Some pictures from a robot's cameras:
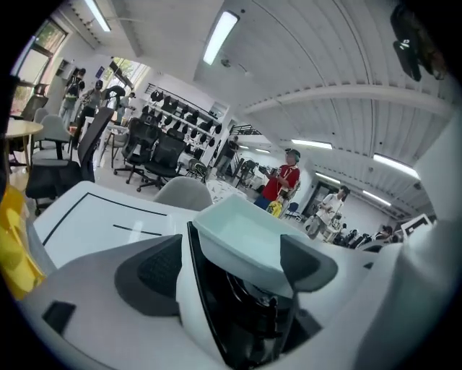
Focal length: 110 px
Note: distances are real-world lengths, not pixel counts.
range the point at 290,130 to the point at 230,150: 7.3 ft
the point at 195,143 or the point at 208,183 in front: the point at 208,183
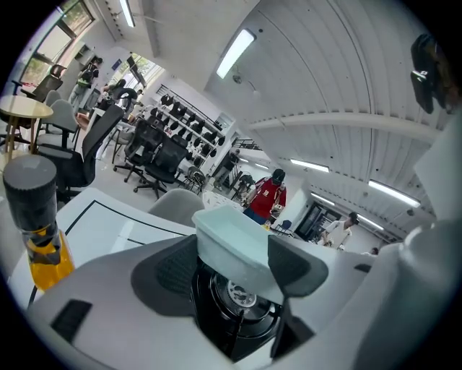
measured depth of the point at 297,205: 14.2 ft
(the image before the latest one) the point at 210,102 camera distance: 23.4 ft
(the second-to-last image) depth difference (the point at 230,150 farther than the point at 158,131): 8.1 ft
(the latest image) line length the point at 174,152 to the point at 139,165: 2.2 ft
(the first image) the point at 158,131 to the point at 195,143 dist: 4.1 ft
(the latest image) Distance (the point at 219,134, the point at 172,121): 4.2 ft
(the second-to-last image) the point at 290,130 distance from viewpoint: 10.5 ft
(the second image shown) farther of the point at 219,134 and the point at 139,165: the point at 219,134
